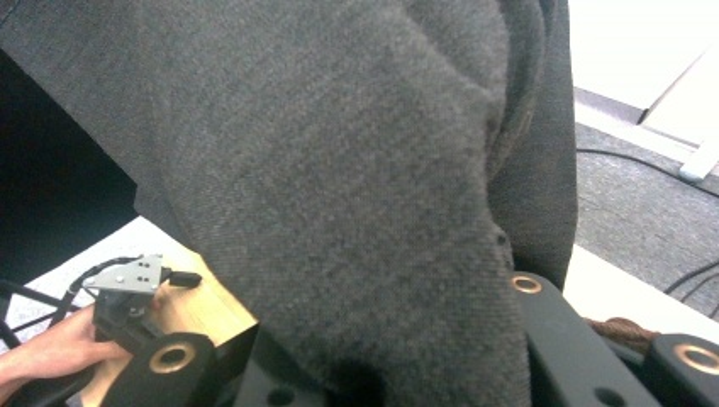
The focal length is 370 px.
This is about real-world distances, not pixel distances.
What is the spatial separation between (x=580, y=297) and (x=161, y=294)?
57.8cm

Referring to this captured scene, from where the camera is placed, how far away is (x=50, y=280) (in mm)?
1145

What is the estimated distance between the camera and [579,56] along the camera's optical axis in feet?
5.534

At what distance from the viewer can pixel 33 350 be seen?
15.72 inches

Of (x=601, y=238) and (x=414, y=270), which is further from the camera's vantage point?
(x=601, y=238)

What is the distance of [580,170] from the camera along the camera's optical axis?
1.435 meters

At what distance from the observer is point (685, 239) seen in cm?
118.8

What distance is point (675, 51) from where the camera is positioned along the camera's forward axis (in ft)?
5.151

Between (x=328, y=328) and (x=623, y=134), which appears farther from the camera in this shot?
(x=623, y=134)

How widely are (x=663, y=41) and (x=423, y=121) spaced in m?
2.090

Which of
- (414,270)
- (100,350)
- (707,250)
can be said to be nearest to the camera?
(414,270)

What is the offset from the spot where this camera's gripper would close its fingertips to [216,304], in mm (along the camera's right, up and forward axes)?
(-211, -137, 409)

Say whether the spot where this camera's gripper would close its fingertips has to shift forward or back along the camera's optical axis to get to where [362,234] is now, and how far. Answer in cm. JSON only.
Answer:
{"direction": "back", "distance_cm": 5.4}

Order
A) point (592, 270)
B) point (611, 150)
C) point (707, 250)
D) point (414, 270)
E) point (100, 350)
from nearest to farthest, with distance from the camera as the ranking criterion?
point (414, 270) → point (100, 350) → point (592, 270) → point (707, 250) → point (611, 150)

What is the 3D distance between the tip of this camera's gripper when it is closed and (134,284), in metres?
0.399

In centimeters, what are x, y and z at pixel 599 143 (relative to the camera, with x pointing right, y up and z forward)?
(100.4, 24.9, 152.8)

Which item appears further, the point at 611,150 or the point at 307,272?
the point at 611,150

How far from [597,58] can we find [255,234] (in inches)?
81.20

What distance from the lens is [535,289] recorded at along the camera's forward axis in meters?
0.081

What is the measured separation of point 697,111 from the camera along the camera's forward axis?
1519mm

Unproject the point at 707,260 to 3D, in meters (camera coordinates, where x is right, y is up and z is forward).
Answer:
(1.080, -0.178, 1.134)

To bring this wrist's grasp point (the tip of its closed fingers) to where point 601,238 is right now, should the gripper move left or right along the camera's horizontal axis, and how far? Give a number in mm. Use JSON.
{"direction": "right", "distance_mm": 800}

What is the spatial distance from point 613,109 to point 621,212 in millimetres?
607

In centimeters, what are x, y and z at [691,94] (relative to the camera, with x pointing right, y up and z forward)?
(144.2, 47.3, 159.0)

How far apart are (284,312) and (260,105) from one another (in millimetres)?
35

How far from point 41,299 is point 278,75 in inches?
50.00

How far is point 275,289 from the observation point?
6.1cm
